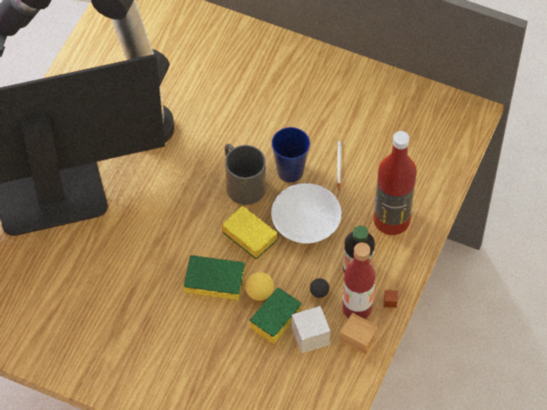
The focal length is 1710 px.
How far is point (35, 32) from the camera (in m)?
4.550
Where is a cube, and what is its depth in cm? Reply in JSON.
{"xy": [310, 330], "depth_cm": 332.6}
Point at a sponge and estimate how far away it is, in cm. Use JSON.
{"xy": [275, 315], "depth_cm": 337.0}
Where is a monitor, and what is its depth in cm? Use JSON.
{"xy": [73, 140], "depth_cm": 341.7}
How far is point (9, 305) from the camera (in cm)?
342.0
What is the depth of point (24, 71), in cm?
448.3
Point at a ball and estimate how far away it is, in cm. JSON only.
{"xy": [319, 288], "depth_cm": 339.9}
